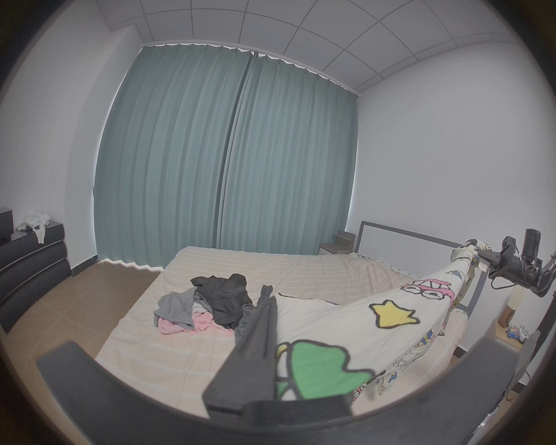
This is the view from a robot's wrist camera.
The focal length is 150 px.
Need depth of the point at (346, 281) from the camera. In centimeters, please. Estimated at 104.6 centimeters.
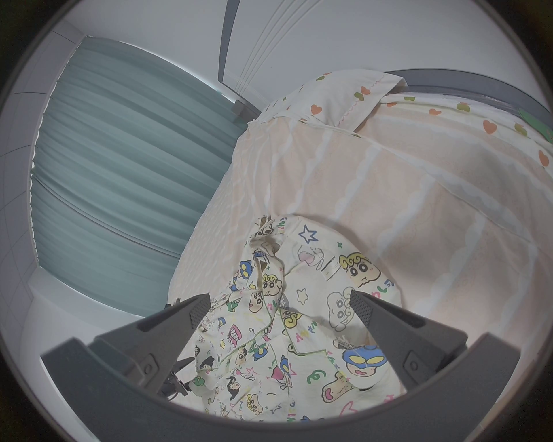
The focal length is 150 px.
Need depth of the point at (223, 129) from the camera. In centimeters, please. Estimated at 125.5 centimeters.
